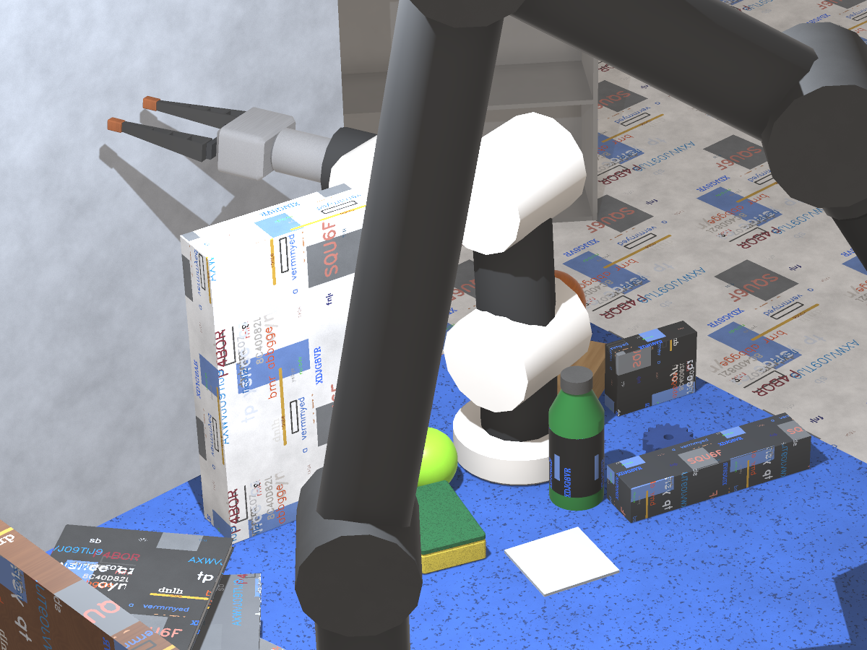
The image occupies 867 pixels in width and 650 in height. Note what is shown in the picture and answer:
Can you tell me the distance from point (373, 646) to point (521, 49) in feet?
8.241

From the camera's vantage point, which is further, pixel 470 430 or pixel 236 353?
pixel 470 430

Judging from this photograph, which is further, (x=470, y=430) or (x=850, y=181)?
(x=470, y=430)

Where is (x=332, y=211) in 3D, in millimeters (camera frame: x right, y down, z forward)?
(-90, -101, 2347)

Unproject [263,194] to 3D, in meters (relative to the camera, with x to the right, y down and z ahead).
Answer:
(-0.191, -0.146, 2.944)

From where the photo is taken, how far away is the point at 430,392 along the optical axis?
2.004m

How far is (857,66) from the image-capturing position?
188.7 centimetres

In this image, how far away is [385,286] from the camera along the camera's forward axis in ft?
6.359

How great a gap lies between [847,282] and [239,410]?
2.112 m

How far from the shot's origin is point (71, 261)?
2787 millimetres

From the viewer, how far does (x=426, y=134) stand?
1872 millimetres

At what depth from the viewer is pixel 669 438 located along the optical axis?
255.4cm

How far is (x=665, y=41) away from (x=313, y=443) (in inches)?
28.42

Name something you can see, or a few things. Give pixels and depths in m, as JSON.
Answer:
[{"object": "bottle", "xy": [576, 443], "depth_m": 2.428}, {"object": "box", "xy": [708, 467], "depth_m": 2.457}]

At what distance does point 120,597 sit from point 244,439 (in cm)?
23.2

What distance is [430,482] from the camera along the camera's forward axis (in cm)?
246.8

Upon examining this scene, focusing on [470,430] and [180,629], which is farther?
[470,430]

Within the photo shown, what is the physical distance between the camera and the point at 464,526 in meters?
2.401
